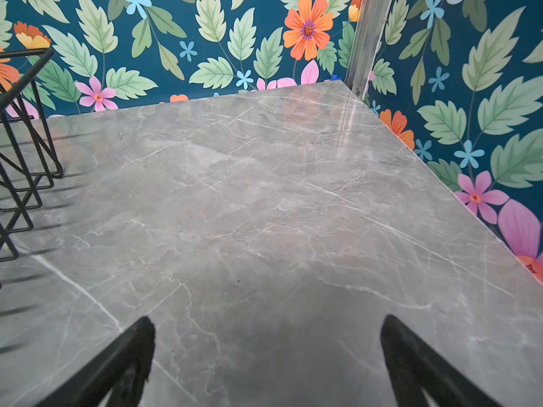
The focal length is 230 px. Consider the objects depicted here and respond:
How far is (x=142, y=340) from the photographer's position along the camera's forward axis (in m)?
0.095

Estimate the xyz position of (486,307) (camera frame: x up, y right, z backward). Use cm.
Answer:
(-7.2, 16.0, -18.0)

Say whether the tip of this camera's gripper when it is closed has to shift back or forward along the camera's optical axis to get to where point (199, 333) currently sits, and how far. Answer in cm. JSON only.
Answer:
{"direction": "forward", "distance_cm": 6.6}

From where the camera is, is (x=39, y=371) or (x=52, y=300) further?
(x=52, y=300)

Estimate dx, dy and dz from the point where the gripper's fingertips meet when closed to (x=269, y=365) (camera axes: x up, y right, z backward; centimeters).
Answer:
(-5.1, 0.2, -5.7)

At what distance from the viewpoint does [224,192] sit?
0.810ft

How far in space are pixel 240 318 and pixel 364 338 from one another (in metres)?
0.088

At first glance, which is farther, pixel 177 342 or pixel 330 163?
pixel 330 163

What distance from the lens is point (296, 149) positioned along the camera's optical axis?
0.298m

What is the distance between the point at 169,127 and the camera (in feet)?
1.071

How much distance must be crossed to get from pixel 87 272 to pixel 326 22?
1.483ft

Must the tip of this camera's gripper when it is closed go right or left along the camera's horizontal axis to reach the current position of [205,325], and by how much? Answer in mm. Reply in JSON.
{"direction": "left", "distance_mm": 44}

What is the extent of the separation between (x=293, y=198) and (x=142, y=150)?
0.209m

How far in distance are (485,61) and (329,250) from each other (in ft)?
0.897

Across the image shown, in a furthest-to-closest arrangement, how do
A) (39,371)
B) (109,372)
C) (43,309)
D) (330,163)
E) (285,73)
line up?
(285,73), (330,163), (43,309), (39,371), (109,372)

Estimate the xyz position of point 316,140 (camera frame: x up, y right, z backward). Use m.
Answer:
(0.080, 0.060, -0.310)

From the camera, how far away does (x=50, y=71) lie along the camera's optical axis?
0.327m

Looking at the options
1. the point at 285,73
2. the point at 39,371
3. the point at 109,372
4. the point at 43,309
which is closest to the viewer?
the point at 109,372

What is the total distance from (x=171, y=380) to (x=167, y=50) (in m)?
0.398

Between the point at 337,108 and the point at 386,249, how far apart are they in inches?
9.51

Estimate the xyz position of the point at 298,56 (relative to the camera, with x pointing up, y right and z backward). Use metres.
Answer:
(0.241, 0.046, -0.396)

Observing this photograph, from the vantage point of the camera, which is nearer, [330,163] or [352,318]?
[352,318]

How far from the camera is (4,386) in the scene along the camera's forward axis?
0.461ft

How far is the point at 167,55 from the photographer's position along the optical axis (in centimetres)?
34.9

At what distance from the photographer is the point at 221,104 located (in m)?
0.364

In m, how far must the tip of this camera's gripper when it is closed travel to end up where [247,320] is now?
0.081

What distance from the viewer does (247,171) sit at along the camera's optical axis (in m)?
0.268
